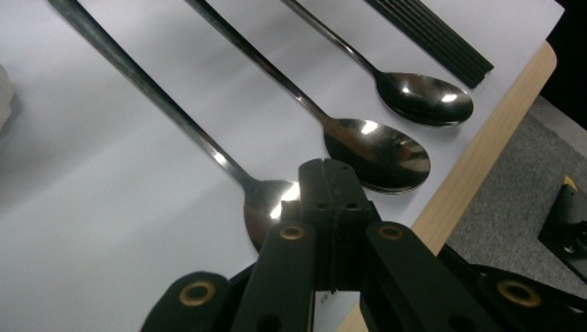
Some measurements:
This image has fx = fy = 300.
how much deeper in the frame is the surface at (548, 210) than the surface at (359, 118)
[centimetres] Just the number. 92.9
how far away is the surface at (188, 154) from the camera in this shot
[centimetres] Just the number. 12.8
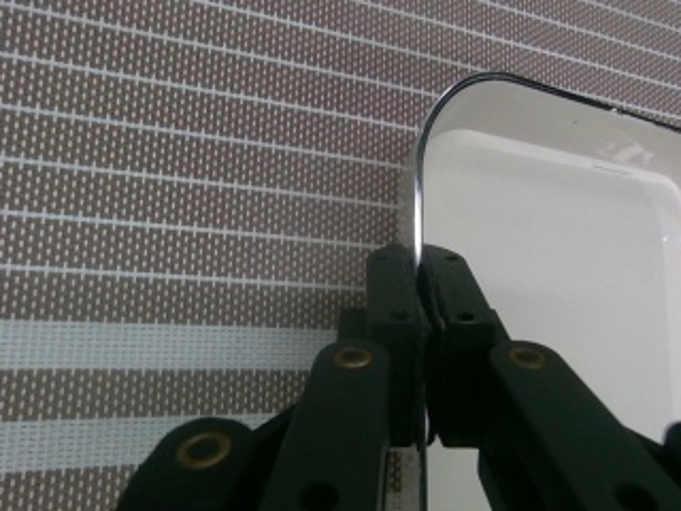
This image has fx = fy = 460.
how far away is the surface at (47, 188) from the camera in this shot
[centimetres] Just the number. 11.5
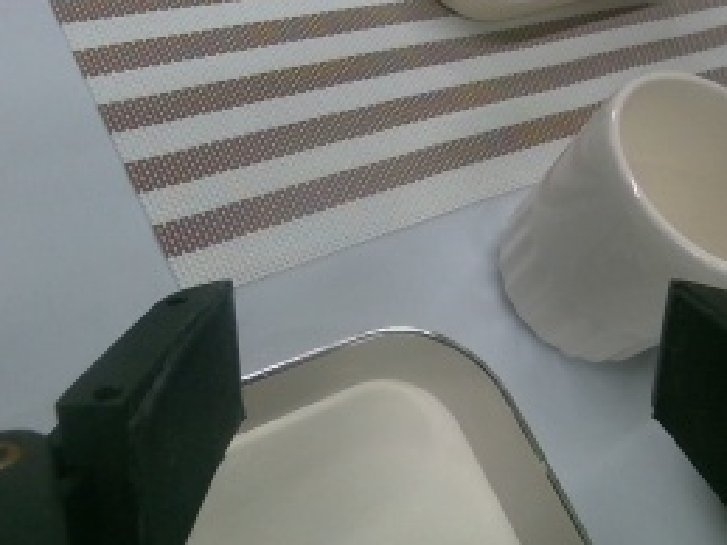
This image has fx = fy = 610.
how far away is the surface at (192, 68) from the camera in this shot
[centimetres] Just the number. 20.4
